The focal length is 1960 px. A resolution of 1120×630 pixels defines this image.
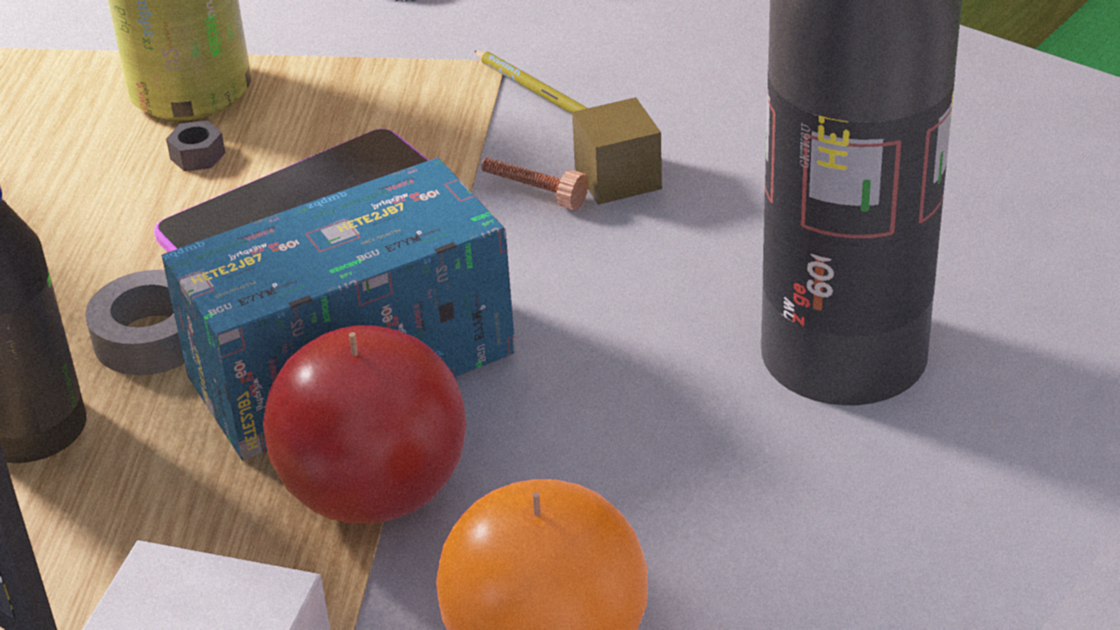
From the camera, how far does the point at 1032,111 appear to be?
1.04 m

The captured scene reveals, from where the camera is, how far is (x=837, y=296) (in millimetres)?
830

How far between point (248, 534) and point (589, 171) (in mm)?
280

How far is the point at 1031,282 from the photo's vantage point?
92.9 centimetres

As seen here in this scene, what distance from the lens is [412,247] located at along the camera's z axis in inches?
33.44

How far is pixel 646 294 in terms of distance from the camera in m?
0.94

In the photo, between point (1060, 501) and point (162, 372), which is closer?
point (1060, 501)

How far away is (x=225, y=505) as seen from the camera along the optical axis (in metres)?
0.83

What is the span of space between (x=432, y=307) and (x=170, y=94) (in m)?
0.27

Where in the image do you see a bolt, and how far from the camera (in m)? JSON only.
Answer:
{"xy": [563, 186], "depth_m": 0.980}

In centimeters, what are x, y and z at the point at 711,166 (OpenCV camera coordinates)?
(7.9, -7.7, 101.5)

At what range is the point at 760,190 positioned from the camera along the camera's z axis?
3.271 feet

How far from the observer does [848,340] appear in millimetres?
844

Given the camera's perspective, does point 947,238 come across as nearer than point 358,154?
Yes

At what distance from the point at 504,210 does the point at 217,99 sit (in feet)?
0.60

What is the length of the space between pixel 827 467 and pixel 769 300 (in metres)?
0.08

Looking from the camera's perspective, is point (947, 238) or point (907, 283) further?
point (947, 238)

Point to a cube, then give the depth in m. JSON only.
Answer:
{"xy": [618, 150], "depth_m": 0.977}

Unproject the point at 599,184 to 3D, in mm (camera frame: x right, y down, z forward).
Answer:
(20, -66, 986)
